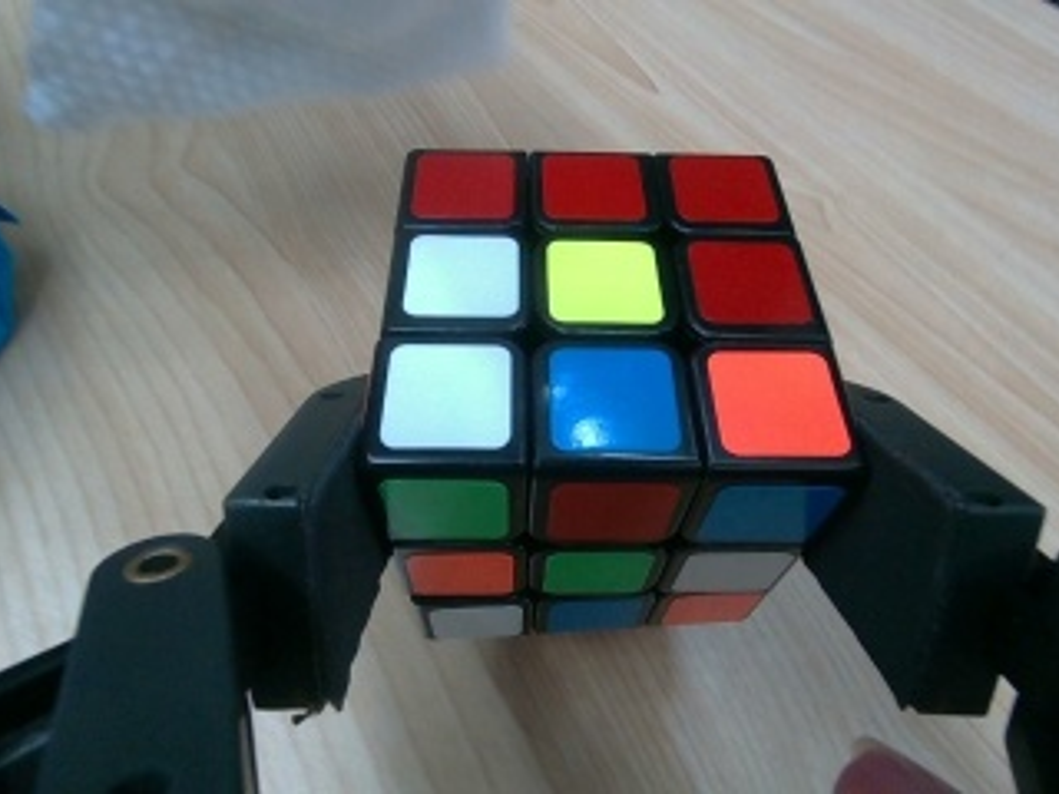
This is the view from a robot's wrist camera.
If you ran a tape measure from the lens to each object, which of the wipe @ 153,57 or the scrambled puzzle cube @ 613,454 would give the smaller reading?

the scrambled puzzle cube

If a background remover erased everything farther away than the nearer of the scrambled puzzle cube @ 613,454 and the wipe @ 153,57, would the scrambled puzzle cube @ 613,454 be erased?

no

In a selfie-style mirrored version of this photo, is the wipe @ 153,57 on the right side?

yes

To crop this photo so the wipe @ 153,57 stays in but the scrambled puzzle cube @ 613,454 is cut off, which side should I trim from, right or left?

right

